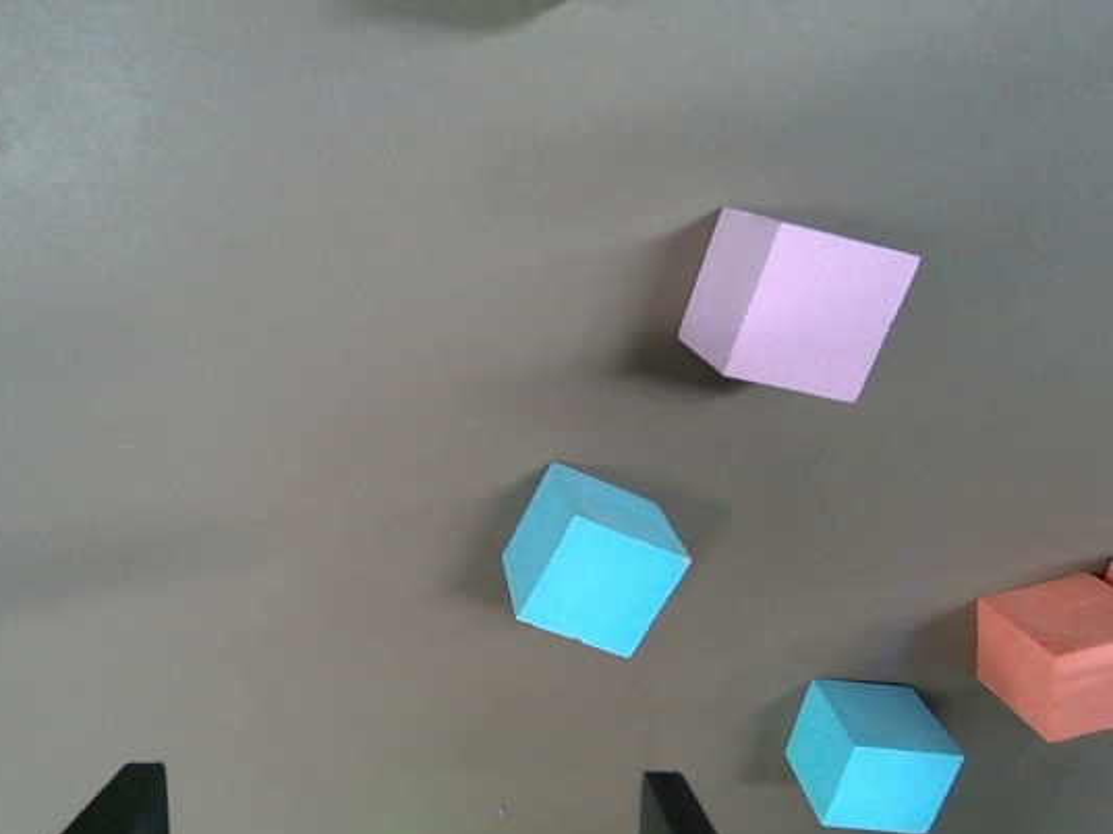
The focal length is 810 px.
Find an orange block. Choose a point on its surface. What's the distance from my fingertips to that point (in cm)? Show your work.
Where the fingertips would meet: pixel (405, 810), depth: about 16.4 cm
Orange block: pixel (1045, 633), depth: about 40.9 cm
Ahead = object depth - fingertip depth = 40.9 - 16.4 = 24.5 cm
Right of the fingertips: about 31.3 cm
Down from the fingertips: about 0.3 cm
Distance = sqrt(ahead^2 + right^2 + down^2) = sqrt(24.5^2 + 31.3^2 + 0.3^2) = 39.7 cm
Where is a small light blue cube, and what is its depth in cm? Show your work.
Position in the image: (595, 559)
Edges: (514, 531), (668, 595)
Apparent size = sqrt((668 - 514)^2 + (595 - 531)^2) = 167 px
Physical size: about 8.1 cm
Depth = focal length * physical size / apparent size = 810 * 8.1 / 167 = 39.3 cm
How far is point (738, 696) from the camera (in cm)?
47.4
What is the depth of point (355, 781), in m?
0.48
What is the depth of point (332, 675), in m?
0.45
